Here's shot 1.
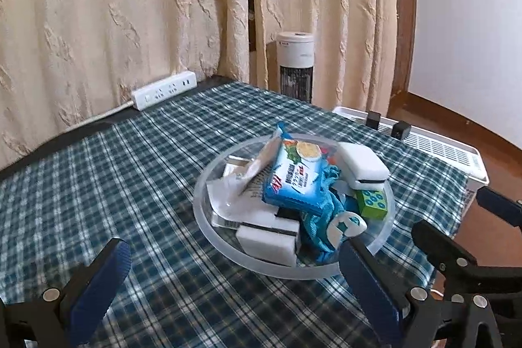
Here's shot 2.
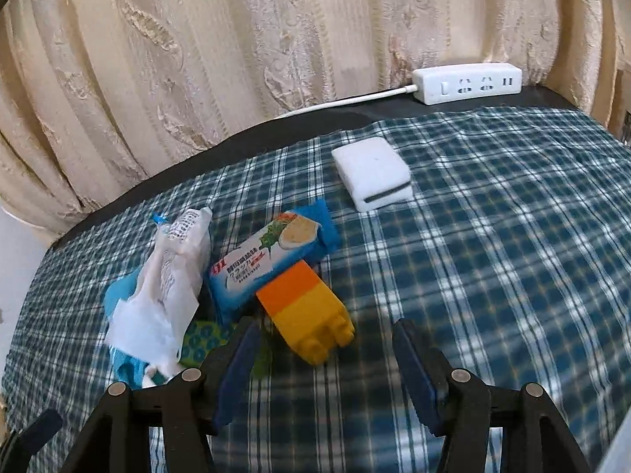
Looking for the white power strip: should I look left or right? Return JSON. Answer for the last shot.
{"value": "right"}
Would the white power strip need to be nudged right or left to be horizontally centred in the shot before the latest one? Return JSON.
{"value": "right"}
